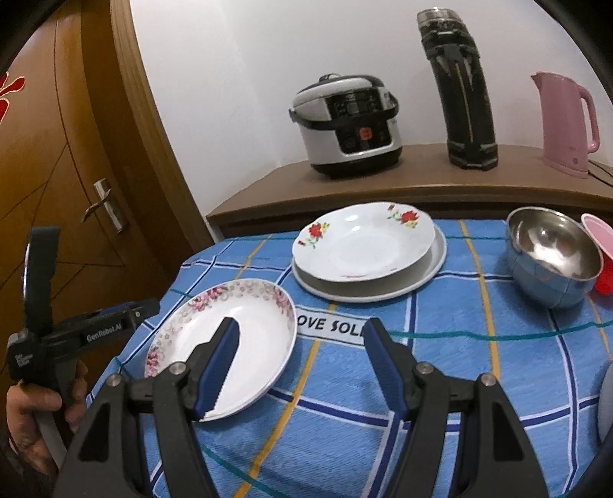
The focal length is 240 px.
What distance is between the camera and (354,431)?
128 millimetres

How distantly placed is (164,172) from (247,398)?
1.522 feet

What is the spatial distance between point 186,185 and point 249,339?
15.92 inches

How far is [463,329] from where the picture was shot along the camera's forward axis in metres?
0.16

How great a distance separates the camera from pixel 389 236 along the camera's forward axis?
11.72 inches

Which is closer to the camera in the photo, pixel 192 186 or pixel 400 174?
pixel 400 174

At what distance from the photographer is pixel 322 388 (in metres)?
0.17

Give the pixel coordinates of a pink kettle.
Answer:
(567,123)

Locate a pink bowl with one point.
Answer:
(600,238)

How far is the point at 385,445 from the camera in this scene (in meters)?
0.11

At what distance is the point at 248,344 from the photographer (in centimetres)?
22.0

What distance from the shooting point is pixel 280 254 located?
0.35 metres

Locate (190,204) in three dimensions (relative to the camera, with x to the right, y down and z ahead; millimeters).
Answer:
(-247, -131, 482)

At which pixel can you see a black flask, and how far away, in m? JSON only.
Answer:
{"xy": [464, 100], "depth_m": 0.244}

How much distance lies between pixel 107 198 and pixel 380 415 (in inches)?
26.11

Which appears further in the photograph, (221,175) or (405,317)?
(221,175)

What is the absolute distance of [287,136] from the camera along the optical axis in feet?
2.42

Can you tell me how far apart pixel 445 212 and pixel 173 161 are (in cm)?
54.2

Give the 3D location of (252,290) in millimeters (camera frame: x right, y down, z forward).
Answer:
(-55, 33, 268)

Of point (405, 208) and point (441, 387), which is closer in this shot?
point (441, 387)

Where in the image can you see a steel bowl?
(552,257)

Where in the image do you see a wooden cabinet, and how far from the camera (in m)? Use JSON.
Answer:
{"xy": [383, 184], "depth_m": 0.358}

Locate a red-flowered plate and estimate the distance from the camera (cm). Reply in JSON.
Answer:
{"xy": [360, 241], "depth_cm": 31.3}
